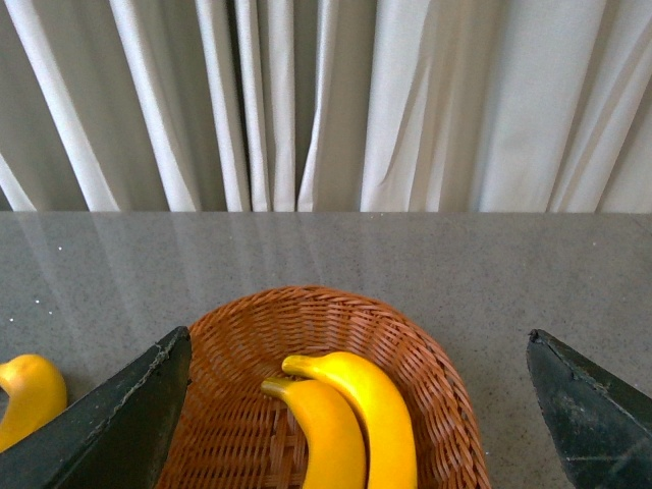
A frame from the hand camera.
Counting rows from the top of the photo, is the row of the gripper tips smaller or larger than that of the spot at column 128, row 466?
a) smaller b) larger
a
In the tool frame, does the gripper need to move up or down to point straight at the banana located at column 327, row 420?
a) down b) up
a
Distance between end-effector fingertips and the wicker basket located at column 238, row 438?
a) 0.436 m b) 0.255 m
b
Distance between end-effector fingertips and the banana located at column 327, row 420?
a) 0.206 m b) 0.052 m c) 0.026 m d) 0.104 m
a
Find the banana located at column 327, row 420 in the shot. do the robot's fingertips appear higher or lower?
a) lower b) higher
b
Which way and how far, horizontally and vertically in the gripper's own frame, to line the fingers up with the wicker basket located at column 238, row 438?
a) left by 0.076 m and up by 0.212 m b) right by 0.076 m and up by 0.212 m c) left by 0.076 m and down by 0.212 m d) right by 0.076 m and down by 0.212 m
c
